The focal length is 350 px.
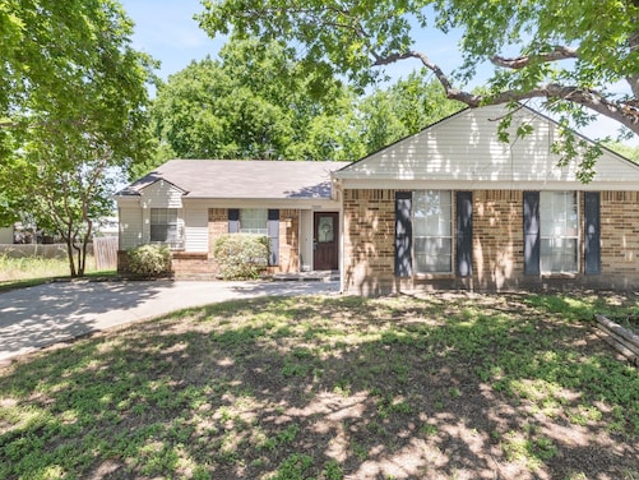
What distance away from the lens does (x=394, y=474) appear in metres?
2.68

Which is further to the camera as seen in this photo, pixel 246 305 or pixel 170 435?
pixel 246 305

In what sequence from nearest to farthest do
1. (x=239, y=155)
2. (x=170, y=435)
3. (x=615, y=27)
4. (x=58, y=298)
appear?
(x=170, y=435), (x=615, y=27), (x=58, y=298), (x=239, y=155)

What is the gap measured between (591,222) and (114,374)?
10620mm

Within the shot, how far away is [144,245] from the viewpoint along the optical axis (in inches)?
525

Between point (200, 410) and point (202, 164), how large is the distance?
1485cm

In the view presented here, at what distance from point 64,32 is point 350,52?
571cm

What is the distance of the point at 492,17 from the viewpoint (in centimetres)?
733

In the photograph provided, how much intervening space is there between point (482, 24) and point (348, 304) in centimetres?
709

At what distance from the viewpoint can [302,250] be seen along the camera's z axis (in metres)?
14.0

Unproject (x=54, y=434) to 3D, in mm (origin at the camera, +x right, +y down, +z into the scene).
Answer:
(-2402, 1774, 3418)

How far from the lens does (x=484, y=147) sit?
8.73 metres

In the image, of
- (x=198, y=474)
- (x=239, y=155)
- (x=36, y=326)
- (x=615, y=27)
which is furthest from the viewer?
(x=239, y=155)

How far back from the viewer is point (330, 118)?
2449 centimetres

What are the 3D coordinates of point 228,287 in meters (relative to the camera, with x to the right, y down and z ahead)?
(-2.73, 1.46, 11.02)

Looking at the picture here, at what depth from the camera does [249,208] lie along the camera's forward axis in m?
13.7

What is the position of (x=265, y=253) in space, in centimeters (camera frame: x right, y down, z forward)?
(-192, 49, 1311)

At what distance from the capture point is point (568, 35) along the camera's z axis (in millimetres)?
4867

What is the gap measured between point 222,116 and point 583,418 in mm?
24711

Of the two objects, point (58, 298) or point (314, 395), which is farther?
point (58, 298)

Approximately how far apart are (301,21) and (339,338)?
23.6ft

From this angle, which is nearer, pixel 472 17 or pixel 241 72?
pixel 472 17

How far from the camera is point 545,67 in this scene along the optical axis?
567 cm
